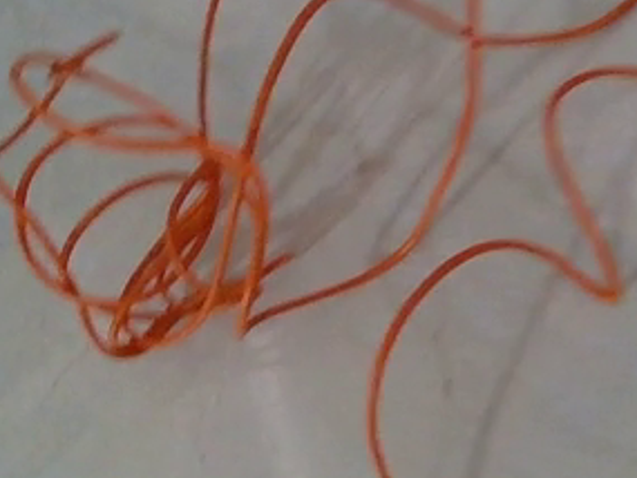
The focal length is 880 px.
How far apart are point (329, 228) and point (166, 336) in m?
0.042

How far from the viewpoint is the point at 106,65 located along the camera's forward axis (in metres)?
0.223

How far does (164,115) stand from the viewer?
21.1 centimetres

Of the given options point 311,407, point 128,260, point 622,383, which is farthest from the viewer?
point 128,260

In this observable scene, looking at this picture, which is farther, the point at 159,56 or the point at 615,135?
the point at 159,56

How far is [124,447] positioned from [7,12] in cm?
12.4

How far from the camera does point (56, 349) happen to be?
20.6cm

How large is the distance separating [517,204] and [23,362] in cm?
12.0

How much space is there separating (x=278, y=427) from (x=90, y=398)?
0.156 feet

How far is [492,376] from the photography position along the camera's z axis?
0.535ft

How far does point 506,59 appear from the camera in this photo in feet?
0.587

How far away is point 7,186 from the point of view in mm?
225

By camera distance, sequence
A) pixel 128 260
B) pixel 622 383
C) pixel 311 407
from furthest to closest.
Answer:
1. pixel 128 260
2. pixel 311 407
3. pixel 622 383

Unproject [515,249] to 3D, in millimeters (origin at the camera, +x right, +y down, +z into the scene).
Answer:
(38, 2, 168)

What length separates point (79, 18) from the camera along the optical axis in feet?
0.757

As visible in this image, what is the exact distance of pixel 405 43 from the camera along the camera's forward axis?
18.9 cm

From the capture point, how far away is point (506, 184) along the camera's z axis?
0.172m

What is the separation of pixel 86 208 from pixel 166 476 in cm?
6.8

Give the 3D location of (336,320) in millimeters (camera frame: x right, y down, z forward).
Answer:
(4, 17, 179)

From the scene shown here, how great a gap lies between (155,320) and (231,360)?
19 millimetres

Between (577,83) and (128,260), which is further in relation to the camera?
(128,260)

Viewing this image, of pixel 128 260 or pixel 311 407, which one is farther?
pixel 128 260

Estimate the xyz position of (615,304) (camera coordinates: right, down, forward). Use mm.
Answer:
(54, 12, 157)
